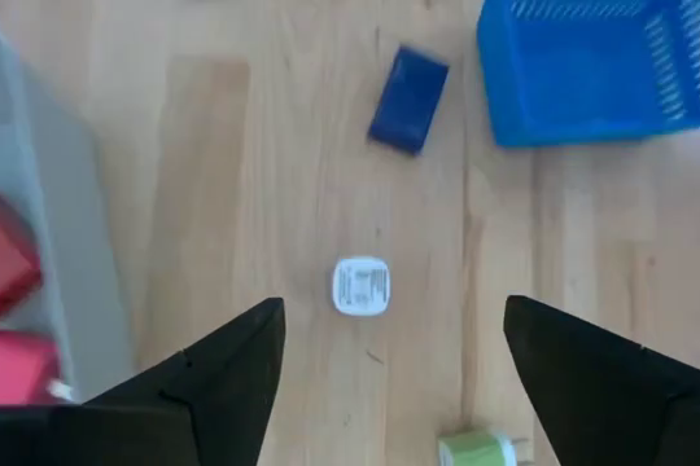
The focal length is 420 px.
Question: the dark blue block near column 401, row 122, width
[mm]
Answer: 33 millimetres.

Question: Actual length of the dark blue block near column 401, row 122, please. [mm]
Answer: 60 millimetres.

